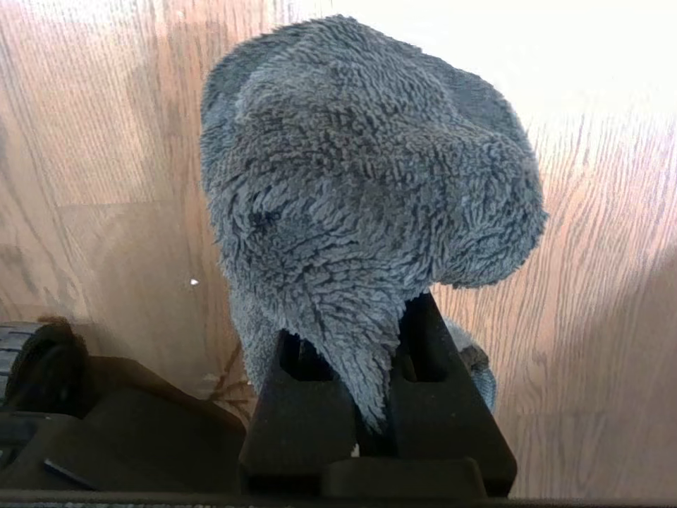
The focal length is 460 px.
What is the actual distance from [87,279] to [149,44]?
25.9cm

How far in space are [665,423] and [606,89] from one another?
1.468 feet

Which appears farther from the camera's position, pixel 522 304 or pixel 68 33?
pixel 522 304

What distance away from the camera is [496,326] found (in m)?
0.54

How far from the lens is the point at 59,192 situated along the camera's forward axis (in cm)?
44.7

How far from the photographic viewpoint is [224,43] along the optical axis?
0.40 metres

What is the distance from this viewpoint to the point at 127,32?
38.9cm

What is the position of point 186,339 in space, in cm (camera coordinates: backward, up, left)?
(-52.3, -10.1, 17.9)

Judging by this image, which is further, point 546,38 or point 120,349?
point 120,349

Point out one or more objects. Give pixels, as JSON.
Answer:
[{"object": "cloth", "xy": [356, 177]}]

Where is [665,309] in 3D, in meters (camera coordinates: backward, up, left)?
(-0.539, -0.064, -0.375)

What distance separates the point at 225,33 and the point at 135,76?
0.09 m

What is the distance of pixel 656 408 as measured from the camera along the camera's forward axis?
1.959 feet

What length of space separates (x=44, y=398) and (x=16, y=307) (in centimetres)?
12.6

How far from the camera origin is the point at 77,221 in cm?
46.0

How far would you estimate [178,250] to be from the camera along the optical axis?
0.48 m

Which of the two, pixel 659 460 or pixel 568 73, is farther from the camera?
pixel 659 460

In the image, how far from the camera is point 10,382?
15.98 inches
